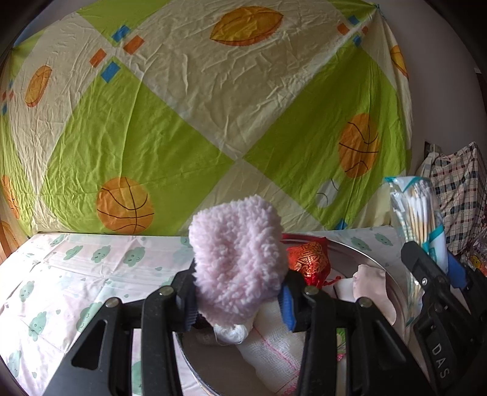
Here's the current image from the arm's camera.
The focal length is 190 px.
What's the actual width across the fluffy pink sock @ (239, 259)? 4.8 cm, roughly.
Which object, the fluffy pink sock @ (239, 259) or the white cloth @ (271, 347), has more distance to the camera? The white cloth, I'd say.
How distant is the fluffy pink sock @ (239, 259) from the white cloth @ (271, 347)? Roughly 11.9 cm in a straight line.
